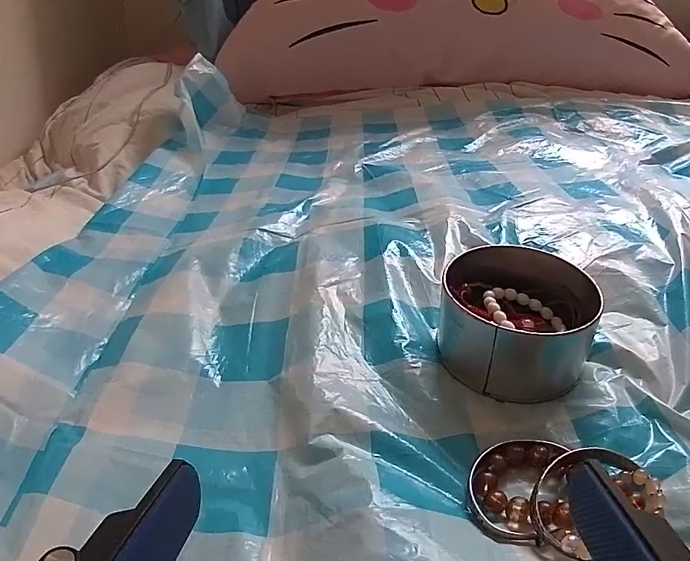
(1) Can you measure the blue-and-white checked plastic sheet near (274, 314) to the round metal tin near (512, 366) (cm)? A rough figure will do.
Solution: Around 17 centimeters
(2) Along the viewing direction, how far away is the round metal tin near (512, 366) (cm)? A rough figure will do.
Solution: Around 23 centimeters
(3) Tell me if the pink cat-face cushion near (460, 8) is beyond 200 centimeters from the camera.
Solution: No
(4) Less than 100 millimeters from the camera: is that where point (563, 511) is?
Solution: No
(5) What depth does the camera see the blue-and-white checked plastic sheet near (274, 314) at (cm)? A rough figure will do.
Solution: Around 33 centimeters
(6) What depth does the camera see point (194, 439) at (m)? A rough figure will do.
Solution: Around 0.23 meters
